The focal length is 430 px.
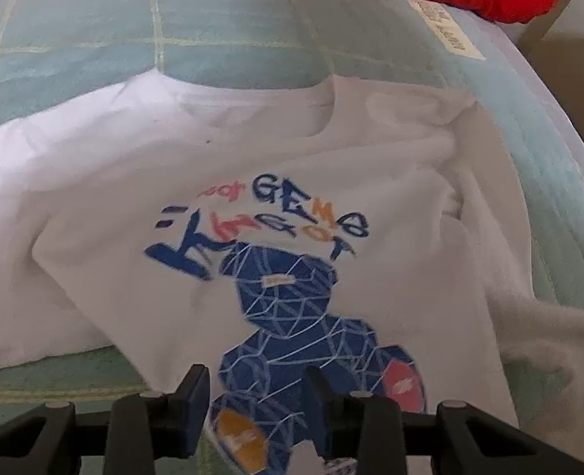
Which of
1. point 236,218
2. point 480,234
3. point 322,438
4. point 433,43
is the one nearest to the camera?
point 322,438

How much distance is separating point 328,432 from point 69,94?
30.1 cm

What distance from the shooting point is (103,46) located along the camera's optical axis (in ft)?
1.044

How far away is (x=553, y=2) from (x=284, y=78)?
25.61 inches

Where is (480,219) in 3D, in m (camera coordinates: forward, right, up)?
(0.308, 0.145, 0.016)

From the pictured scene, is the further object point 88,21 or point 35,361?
point 88,21

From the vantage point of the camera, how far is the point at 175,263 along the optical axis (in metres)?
0.208

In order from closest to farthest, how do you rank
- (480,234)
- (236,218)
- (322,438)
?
(322,438)
(236,218)
(480,234)

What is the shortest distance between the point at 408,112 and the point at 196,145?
0.599 ft

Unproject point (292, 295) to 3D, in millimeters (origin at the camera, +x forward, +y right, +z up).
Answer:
(207, 0, -28)

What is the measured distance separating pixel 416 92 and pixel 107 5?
1.007ft

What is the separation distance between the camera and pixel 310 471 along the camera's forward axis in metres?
0.152

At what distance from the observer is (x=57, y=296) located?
0.203 metres

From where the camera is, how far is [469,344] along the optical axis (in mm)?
213

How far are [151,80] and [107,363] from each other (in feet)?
0.699

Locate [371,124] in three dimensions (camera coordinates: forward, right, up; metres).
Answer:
(0.332, 0.064, 0.091)

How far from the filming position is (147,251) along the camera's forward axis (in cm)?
21.2

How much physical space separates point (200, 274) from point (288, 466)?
10.0 centimetres

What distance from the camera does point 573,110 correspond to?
1.403 metres

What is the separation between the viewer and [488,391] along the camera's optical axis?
0.651ft

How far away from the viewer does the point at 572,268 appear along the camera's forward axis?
35.6 cm

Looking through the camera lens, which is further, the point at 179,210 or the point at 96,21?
the point at 96,21
